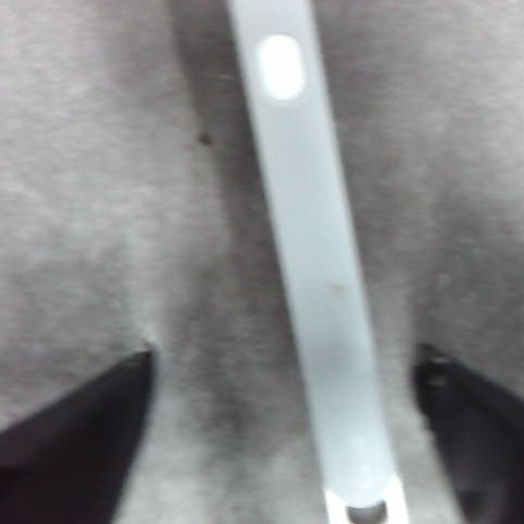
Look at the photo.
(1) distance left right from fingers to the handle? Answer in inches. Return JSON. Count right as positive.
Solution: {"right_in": 0.2}
